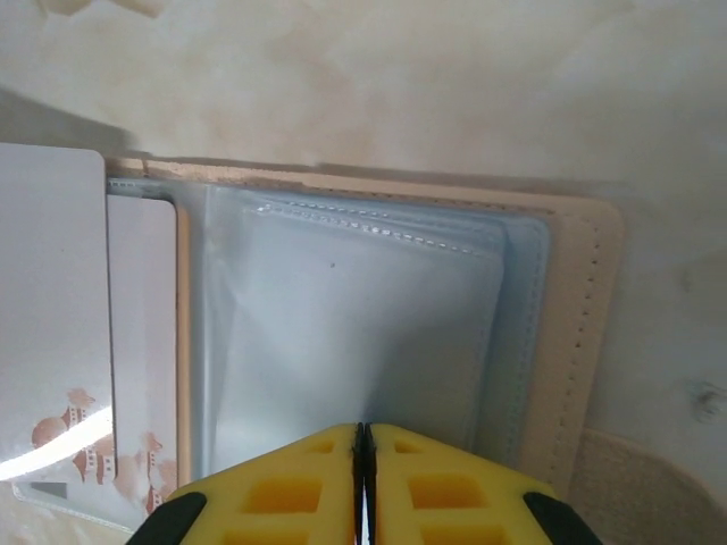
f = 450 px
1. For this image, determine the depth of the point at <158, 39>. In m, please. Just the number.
0.100
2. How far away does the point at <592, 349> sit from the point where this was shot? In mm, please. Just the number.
80
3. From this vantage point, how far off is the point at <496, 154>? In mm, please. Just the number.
80
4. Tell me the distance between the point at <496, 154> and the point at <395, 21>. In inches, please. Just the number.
1.2
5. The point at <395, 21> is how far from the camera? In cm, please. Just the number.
8.2
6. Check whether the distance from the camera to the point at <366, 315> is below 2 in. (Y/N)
N
